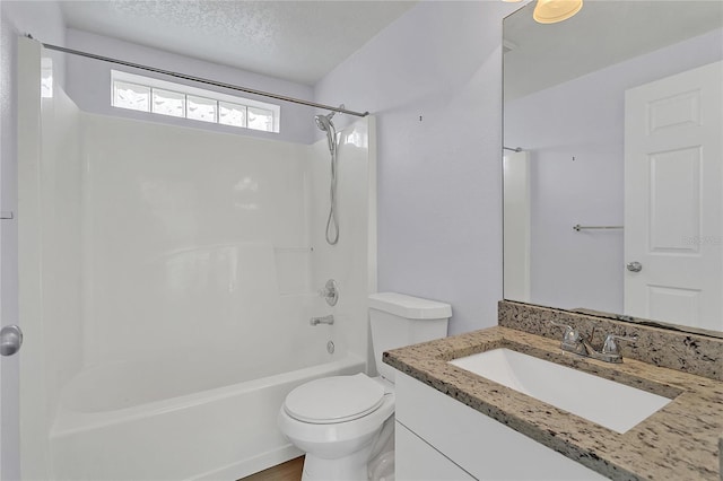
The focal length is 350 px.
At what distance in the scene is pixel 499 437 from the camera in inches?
27.4

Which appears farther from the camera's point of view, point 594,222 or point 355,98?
point 355,98

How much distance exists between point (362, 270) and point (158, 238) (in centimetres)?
135

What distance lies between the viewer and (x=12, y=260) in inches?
50.1

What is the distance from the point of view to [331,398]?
4.85 ft

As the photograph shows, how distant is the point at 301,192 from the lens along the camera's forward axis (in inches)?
112

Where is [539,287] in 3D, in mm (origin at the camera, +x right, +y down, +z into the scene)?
(666, 175, 1291)

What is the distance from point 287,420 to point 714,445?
1.25 meters

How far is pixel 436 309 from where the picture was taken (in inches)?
62.7

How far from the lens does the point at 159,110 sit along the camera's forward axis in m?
2.56

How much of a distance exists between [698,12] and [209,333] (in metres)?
2.74

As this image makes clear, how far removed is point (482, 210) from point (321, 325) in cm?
152

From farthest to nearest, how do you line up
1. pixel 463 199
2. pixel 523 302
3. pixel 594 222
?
pixel 463 199 → pixel 523 302 → pixel 594 222

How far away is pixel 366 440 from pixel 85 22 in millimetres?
2834

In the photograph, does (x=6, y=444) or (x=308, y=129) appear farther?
(x=308, y=129)

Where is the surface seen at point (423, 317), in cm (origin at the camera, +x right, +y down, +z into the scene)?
(28, 35, 158)

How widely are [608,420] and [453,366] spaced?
383 mm

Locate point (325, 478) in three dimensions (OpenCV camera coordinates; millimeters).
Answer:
(-149, 993, 1440)

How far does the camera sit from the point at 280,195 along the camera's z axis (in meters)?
2.76

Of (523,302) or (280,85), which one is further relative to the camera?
(280,85)

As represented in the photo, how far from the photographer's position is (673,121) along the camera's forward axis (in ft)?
3.12

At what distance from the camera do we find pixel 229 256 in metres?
2.51

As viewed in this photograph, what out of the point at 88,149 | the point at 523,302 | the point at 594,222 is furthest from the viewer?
the point at 88,149
